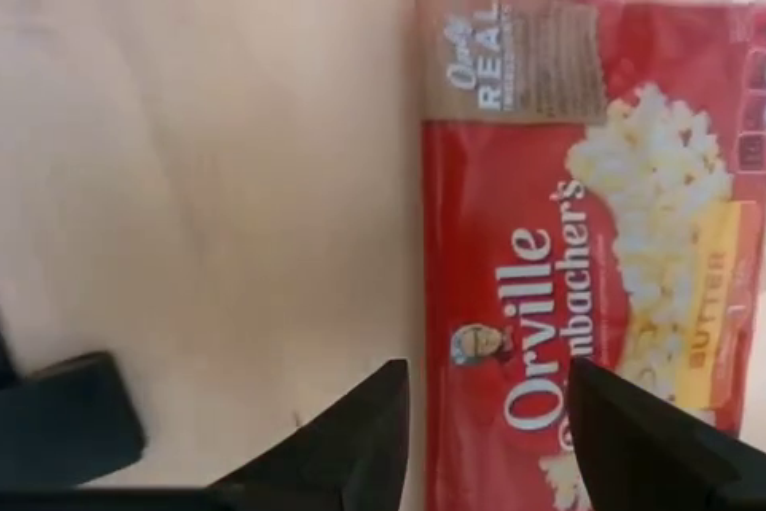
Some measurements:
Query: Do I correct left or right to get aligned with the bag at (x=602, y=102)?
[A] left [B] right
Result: B
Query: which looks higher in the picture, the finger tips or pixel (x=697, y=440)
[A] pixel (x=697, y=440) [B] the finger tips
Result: B
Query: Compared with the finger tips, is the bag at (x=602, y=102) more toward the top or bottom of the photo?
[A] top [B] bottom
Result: A
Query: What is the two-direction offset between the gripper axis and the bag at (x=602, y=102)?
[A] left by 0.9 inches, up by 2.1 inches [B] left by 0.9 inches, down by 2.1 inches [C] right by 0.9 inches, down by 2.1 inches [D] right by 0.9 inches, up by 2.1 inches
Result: D
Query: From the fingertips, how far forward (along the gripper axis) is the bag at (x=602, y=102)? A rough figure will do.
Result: 1 inch
